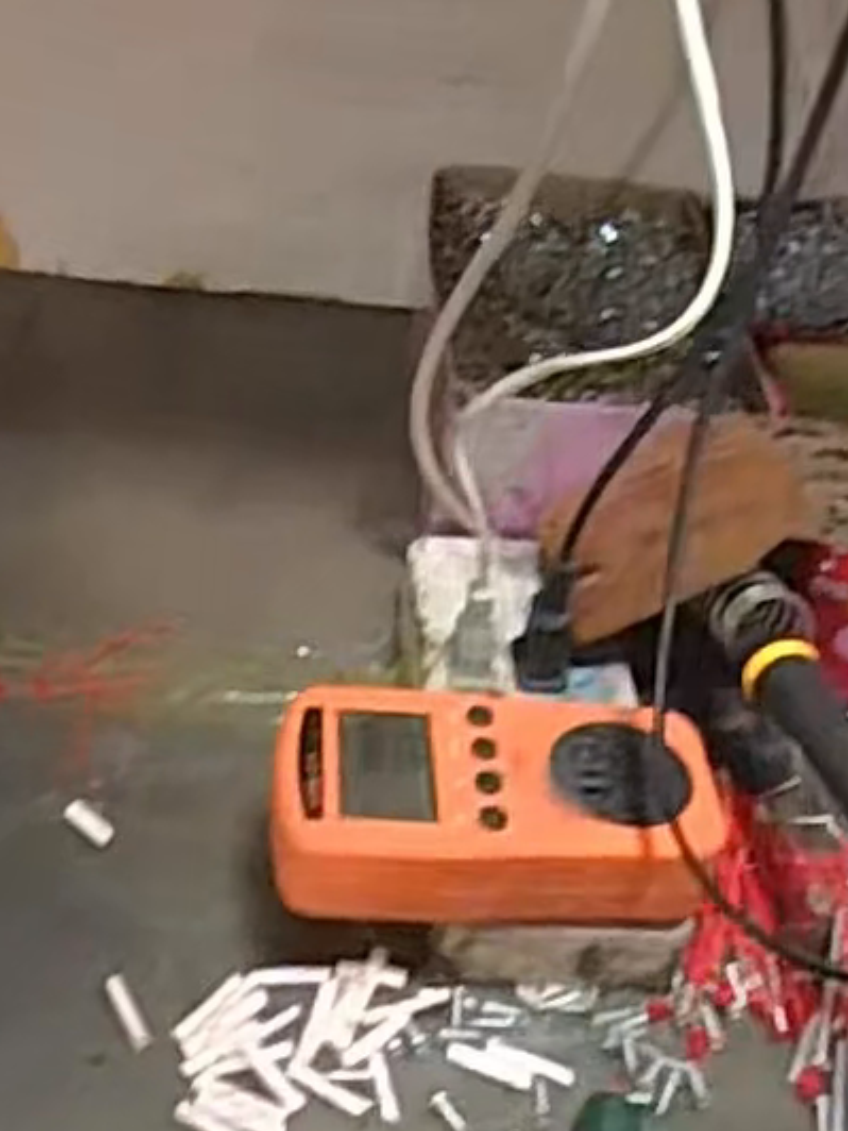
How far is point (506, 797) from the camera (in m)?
0.412
